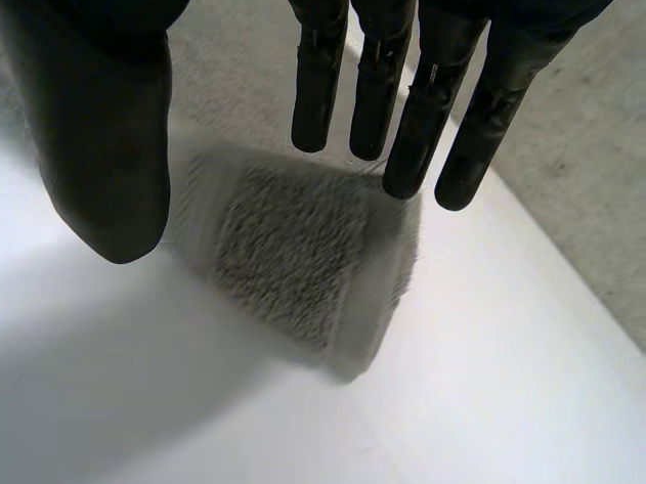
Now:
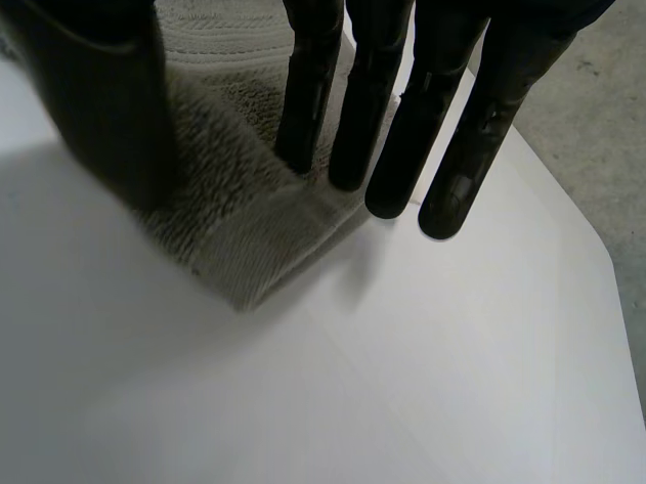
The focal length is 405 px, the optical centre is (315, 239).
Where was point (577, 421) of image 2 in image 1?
out of view
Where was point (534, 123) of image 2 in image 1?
[633, 314]
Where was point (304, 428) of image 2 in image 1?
out of view
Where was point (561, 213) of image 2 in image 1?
out of view
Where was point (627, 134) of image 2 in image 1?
out of view
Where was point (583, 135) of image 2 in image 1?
out of view
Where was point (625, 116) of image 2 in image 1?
out of view
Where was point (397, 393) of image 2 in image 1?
out of view
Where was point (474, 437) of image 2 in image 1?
out of view
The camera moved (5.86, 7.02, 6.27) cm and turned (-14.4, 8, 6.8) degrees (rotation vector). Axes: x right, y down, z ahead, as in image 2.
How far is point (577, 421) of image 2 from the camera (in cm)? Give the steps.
In image 1: out of view, so can't triangulate
Depth ≈ 24.6 cm
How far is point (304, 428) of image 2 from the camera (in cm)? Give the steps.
In image 1: out of view, so can't triangulate
Depth ≈ 12.5 cm
